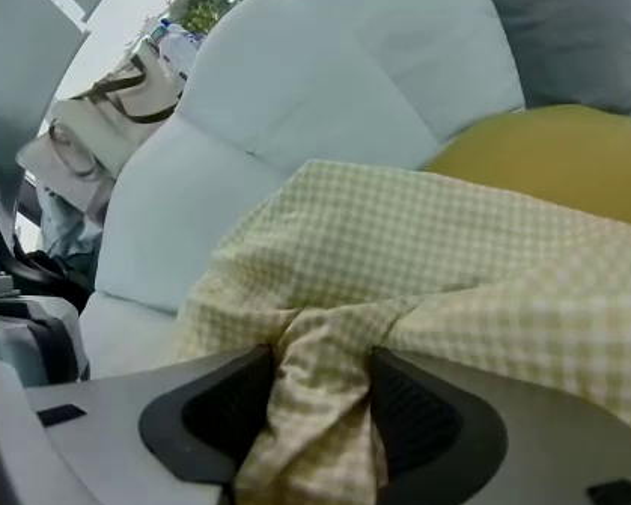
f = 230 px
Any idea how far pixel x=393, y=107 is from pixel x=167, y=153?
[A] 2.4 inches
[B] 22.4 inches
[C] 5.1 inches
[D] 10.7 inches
D
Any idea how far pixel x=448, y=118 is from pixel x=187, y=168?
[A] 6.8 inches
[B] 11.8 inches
B
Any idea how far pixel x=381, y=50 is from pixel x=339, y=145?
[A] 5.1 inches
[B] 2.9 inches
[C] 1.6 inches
A
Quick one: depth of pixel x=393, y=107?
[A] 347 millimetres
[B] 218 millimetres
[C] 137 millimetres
B
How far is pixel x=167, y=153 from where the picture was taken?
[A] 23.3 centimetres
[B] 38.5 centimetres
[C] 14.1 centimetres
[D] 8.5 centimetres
A
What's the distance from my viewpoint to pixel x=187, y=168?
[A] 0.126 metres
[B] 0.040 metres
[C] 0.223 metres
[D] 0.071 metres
C
